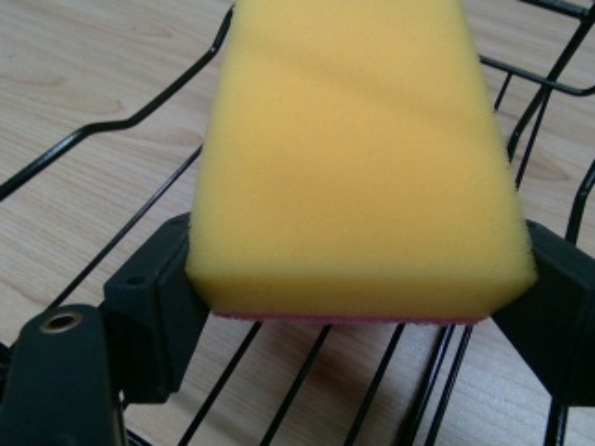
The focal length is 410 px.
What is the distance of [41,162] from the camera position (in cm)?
11.4

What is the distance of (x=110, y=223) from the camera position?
0.172 metres

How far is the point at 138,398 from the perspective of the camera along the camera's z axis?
72 millimetres

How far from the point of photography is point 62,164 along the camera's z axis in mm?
190

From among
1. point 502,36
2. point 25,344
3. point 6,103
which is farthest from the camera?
point 502,36

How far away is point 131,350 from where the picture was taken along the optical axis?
69 millimetres

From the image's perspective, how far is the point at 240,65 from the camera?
98mm

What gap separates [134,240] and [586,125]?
0.230 m

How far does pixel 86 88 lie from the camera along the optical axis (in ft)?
0.716

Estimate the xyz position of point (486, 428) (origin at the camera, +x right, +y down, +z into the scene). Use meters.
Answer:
(0.062, 0.067, 0.129)

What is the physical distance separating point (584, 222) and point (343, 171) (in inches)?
5.87

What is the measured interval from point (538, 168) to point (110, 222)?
0.646ft

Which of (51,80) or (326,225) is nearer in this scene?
(326,225)

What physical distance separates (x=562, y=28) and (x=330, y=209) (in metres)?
0.271

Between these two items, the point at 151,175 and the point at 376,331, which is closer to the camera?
the point at 376,331

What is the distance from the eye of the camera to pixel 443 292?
0.075m

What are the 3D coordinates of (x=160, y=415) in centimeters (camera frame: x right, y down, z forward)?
(-4.4, 6.2, 13.2)
